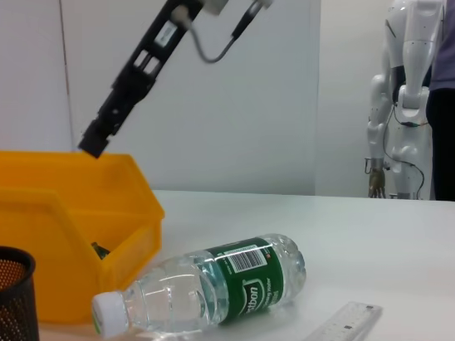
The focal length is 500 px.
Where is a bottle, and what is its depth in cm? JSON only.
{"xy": [197, 290], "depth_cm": 38.6}
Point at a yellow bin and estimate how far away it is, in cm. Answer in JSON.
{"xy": [47, 205], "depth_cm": 38.9}
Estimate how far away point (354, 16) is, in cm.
232.4
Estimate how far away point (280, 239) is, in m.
0.436
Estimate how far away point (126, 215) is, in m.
0.520
